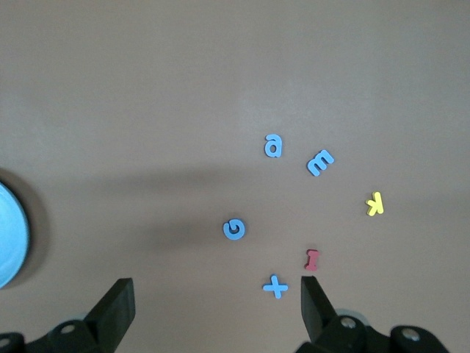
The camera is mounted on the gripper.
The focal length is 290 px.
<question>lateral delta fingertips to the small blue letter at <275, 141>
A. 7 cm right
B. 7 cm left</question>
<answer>A</answer>
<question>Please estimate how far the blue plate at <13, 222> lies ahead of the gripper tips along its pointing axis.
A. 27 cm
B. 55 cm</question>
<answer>A</answer>
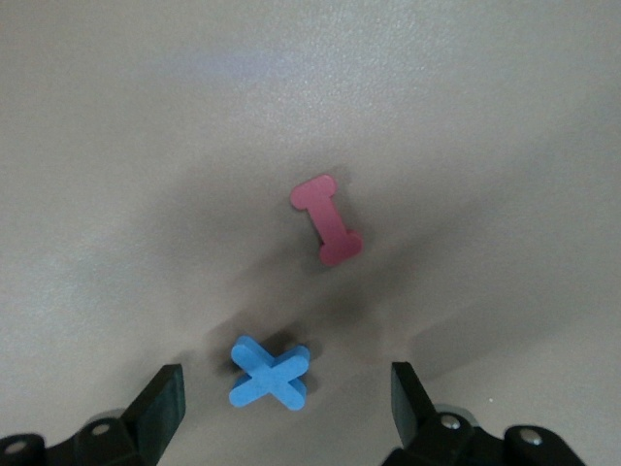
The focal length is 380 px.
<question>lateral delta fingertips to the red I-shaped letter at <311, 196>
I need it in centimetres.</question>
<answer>1 cm right</answer>
